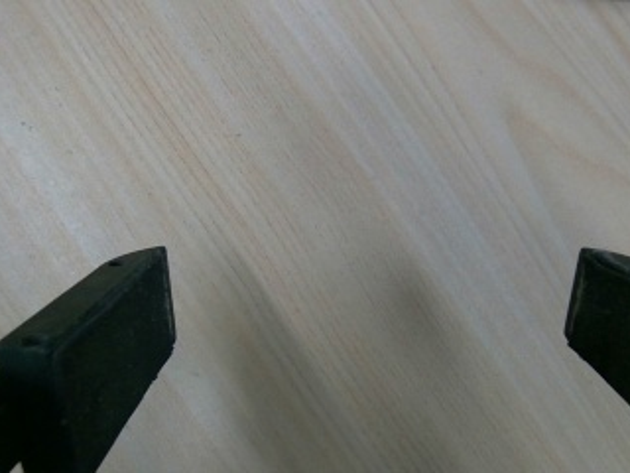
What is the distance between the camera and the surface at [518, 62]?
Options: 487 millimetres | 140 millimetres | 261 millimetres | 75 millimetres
140 millimetres
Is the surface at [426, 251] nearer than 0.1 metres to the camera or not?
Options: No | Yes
No
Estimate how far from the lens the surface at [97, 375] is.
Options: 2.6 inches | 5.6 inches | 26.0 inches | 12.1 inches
2.6 inches
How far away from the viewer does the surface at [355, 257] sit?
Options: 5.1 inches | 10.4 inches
5.1 inches
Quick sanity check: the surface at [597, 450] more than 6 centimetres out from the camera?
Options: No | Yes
Yes
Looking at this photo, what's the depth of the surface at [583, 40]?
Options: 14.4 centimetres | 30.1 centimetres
14.4 centimetres
